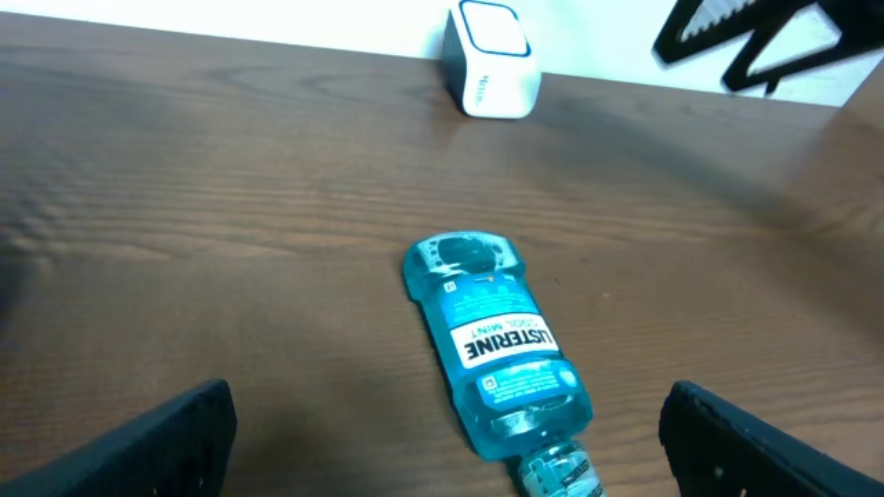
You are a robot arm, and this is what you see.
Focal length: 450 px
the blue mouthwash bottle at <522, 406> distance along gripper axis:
0.085 m
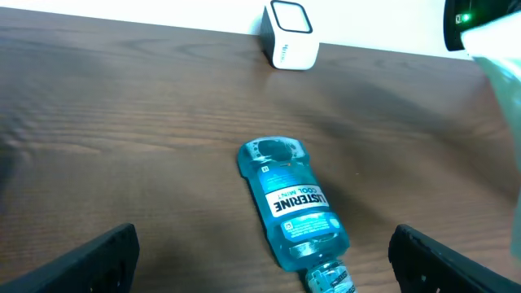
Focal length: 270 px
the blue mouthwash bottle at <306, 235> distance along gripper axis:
0.087 m
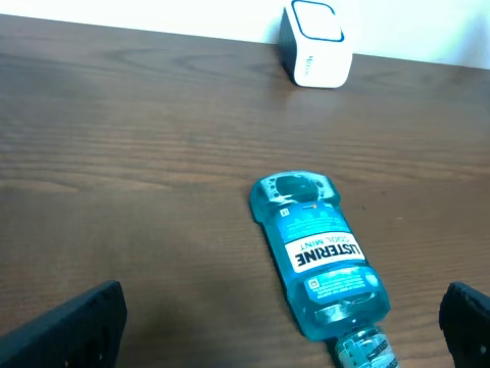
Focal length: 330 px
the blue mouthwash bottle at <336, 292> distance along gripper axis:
0.089 m
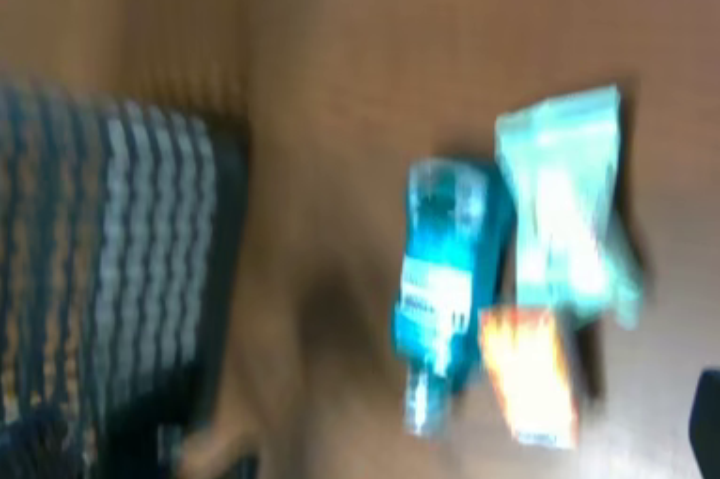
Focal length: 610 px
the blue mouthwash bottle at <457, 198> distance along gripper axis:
0.299 m
